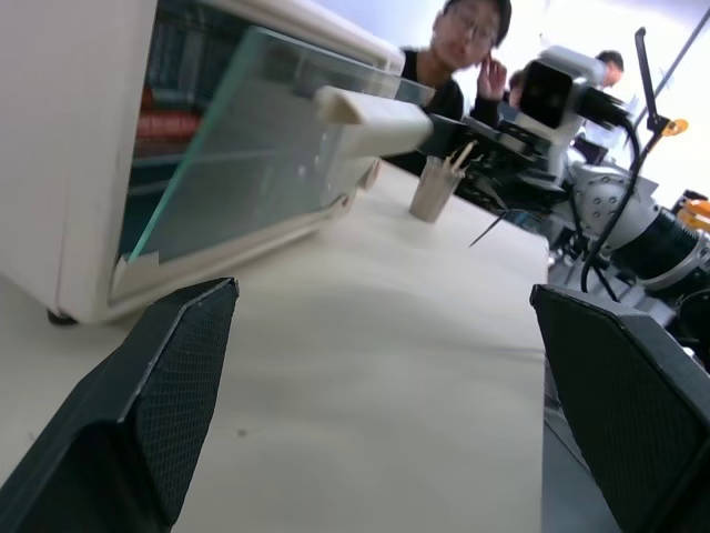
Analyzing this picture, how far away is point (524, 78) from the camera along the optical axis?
32.5cm

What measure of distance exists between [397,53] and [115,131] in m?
0.234

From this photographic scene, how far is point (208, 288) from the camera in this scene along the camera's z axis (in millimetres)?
87

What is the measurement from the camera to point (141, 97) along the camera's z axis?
0.180 m

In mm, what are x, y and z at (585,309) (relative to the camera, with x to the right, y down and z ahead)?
(43, 8, 81)

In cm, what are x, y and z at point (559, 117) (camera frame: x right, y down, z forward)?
(15.0, -11.0, 31.6)

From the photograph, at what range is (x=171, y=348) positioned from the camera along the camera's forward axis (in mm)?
67

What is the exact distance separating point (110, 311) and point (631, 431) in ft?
0.769

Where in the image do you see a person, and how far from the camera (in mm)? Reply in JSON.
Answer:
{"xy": [466, 40], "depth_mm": 960}

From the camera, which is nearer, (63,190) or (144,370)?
(144,370)

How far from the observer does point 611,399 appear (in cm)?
7.1

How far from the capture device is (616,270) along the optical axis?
409 millimetres

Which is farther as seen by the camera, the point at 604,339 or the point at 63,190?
the point at 63,190

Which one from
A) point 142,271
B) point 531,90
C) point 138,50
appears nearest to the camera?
point 138,50

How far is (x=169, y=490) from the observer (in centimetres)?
6.5

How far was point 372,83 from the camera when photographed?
309 millimetres

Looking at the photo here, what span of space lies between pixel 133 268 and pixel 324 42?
0.565 ft

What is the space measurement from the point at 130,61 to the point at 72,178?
6.4cm
